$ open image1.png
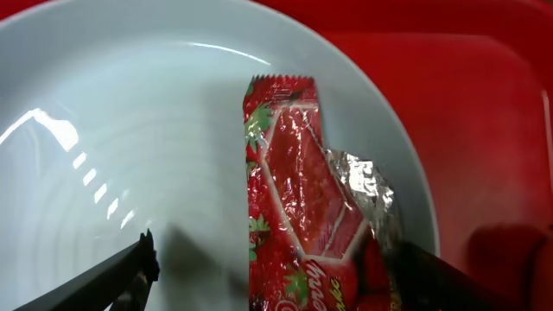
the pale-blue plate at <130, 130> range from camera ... 10.7 cm
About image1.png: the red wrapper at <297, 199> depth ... 9.6 cm
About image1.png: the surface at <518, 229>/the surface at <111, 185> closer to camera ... The surface at <111, 185>
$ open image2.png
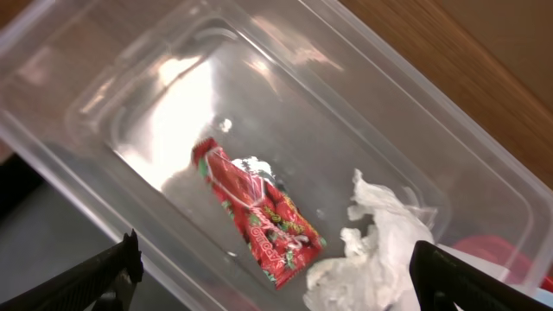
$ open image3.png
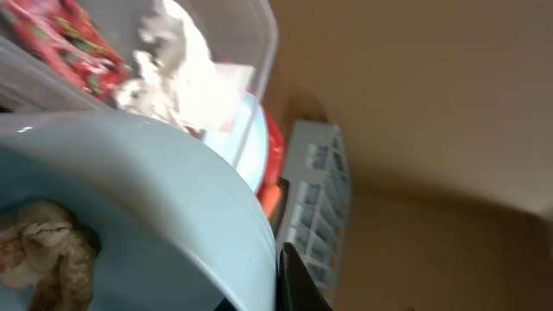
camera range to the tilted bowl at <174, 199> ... 6.5 cm
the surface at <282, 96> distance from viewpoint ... 61.0 cm
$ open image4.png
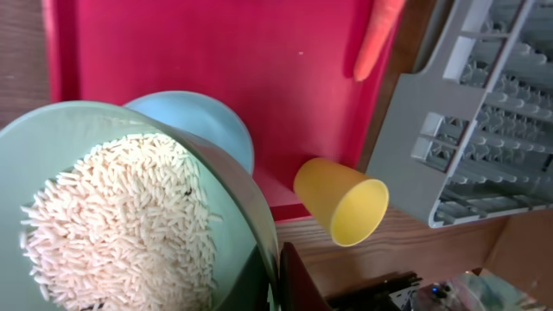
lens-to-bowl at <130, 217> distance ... 12.9 cm
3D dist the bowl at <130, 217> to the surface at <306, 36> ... 22.1 cm
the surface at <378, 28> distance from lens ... 28.0 cm
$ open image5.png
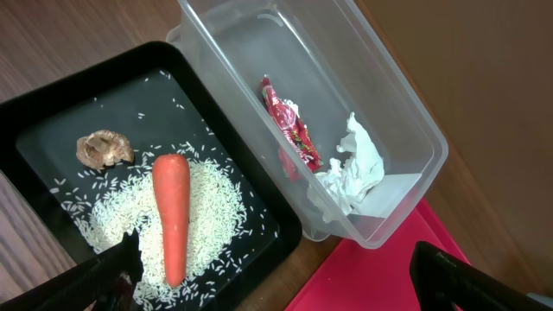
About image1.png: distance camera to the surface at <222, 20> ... 10.6 cm
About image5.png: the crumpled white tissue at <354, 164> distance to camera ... 34.1 cm
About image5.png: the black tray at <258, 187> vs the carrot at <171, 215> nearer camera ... The carrot
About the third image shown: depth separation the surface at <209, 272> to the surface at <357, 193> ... 107.4 cm
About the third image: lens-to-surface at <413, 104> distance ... 60.8 cm
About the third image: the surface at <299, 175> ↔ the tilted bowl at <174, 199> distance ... 58.3 cm
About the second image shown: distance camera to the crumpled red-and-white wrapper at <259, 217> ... 23.5 cm
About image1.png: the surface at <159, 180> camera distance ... 10.8 cm
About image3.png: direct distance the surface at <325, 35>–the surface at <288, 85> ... 15.5 cm
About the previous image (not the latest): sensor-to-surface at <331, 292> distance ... 47.3 cm
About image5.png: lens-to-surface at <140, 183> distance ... 29.4 cm
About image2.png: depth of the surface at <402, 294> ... 19.9 cm
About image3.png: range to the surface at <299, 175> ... 64.3 cm
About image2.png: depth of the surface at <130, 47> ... 24.7 cm
